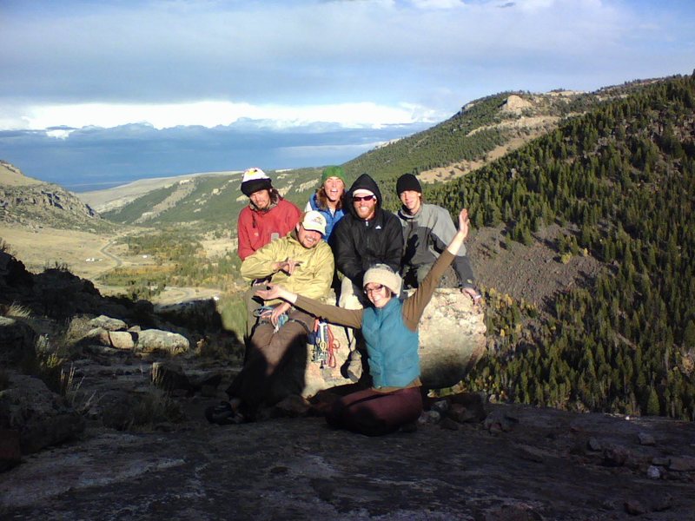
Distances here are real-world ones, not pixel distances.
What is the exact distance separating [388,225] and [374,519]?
4.26 meters

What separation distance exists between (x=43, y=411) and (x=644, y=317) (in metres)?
20.7

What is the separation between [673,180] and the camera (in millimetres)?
28969

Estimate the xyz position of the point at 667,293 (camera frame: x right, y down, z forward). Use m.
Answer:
(11.73, 1.23, 21.70)

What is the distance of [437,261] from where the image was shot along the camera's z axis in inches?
237

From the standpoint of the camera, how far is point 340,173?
7844 millimetres

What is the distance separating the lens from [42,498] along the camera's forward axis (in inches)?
145

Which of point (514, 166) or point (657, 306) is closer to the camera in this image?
point (657, 306)

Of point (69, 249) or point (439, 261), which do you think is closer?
point (439, 261)

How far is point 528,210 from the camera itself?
103 feet

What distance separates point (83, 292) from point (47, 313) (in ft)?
20.5

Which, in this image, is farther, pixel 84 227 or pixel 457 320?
pixel 84 227

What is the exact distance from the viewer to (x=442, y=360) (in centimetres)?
780

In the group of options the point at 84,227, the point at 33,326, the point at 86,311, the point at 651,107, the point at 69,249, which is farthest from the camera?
the point at 84,227

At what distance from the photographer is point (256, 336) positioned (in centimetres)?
676

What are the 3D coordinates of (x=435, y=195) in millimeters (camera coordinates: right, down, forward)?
(7037, -5165, 47281)

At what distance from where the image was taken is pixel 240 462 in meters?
4.61

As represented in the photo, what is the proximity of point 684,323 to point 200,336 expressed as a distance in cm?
1625

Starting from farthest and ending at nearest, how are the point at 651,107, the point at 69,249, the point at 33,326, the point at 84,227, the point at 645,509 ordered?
1. the point at 84,227
2. the point at 69,249
3. the point at 651,107
4. the point at 33,326
5. the point at 645,509

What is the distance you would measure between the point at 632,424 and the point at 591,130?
3380 centimetres

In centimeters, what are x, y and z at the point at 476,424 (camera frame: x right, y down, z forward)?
(150, 191, 691)

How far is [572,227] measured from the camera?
29172 mm

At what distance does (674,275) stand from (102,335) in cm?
2007
